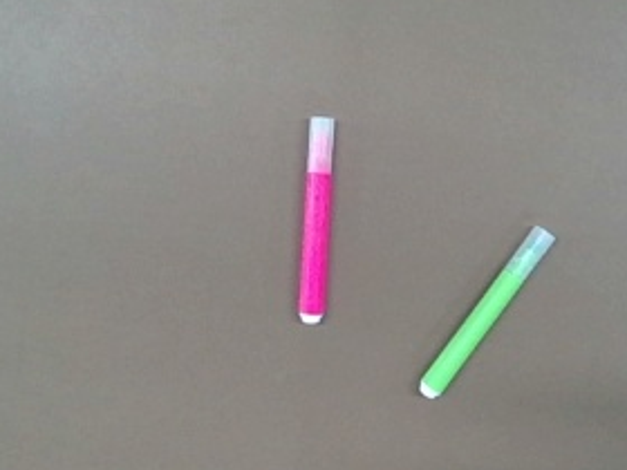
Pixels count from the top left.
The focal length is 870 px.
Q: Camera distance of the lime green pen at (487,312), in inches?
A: 22.2 inches
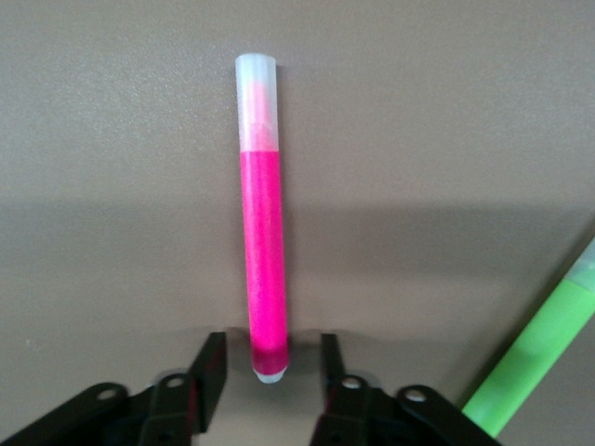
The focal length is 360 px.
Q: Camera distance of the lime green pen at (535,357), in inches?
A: 5.8 inches
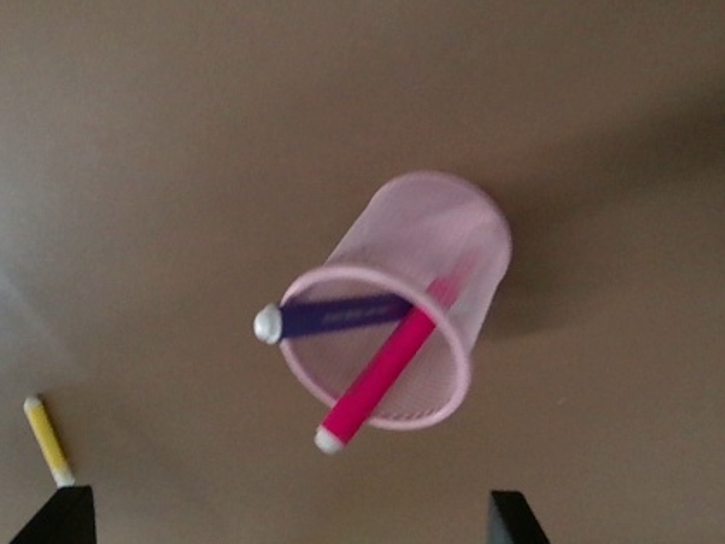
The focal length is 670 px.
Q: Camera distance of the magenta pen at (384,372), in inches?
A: 10.9 inches
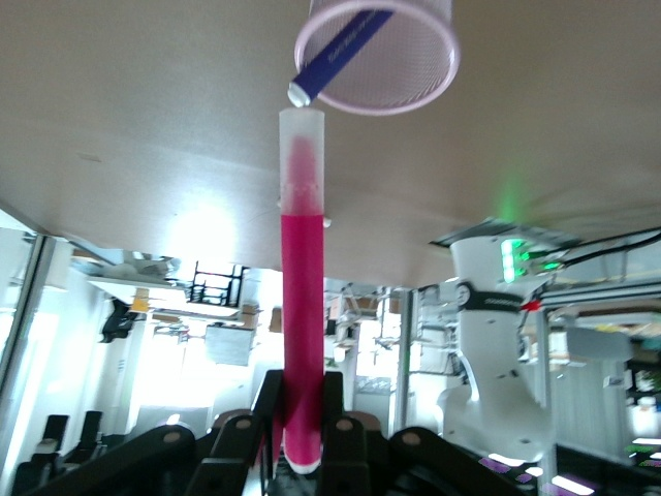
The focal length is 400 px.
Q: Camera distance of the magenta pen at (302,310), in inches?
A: 5.5 inches
